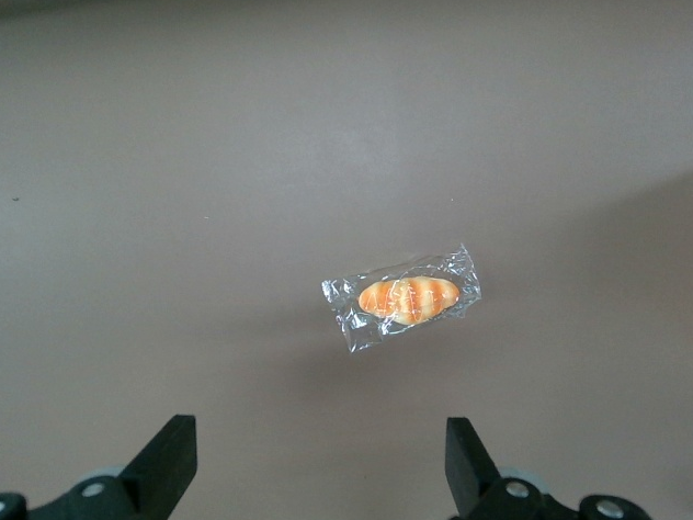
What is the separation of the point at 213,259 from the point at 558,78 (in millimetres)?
531

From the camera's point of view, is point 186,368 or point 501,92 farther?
point 186,368

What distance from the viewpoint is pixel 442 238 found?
0.591 meters

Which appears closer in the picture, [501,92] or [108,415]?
[501,92]

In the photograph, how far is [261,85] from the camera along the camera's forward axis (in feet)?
1.887

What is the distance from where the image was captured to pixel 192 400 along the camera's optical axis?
0.622m

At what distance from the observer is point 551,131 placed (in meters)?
0.573

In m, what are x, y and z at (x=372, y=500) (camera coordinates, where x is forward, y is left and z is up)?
(0.631, -0.039, -0.362)

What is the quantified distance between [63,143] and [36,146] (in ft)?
0.122

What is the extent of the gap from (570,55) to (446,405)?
50.8 centimetres

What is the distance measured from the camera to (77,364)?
2.036ft

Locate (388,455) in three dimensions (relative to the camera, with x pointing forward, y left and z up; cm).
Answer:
(62.3, -6.2, -29.0)

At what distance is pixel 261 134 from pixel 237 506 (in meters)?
0.550

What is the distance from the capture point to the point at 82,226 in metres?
0.600

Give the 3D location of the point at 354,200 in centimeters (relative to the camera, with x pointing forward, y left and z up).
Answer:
(58.8, -1.1, 8.2)

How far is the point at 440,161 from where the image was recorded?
580mm

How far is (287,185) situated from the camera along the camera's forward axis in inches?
23.17

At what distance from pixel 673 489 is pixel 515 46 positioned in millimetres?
673

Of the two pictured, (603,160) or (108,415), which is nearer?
(603,160)

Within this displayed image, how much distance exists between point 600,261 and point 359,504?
1.634 ft

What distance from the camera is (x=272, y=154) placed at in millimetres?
584
